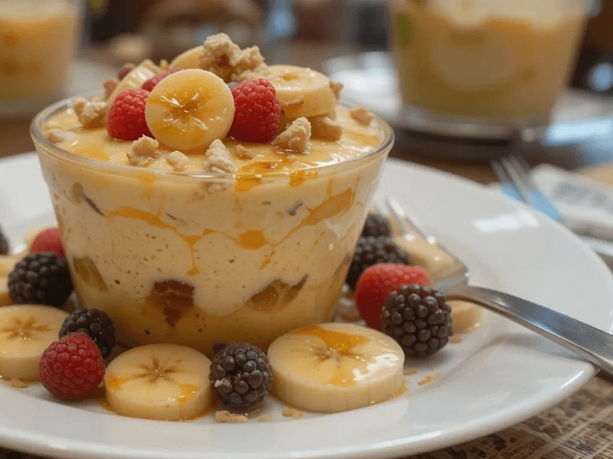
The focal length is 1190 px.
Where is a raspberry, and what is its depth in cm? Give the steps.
Position in the image: (383, 288)
Edges: (356, 309), (412, 265)
Size in the image = √((412 - 356)² + (309 - 265)²) = 71 px
Physical size ≈ 2.2 cm
Depth = focal length × physical size / size in the image = 1190 × 2.2 / 71 = 36.9 cm
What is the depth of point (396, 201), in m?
0.452
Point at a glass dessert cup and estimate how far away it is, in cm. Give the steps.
Position in the image: (208, 240)
Edges: (62, 237), (354, 245)
Size in the image = √((354 - 62)² + (245 - 237)²) = 292 px
Physical size ≈ 8.4 cm
Depth = focal length × physical size / size in the image = 1190 × 8.4 / 292 = 34.2 cm
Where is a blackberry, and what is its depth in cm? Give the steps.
Position in the image: (417, 319)
Edges: (394, 291), (441, 347)
Size in the image = √((441 - 394)² + (347 - 291)²) = 73 px
Physical size ≈ 2.1 cm
Depth = focal length × physical size / size in the image = 1190 × 2.1 / 73 = 34.2 cm
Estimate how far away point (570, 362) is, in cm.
31.6
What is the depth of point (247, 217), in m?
0.329
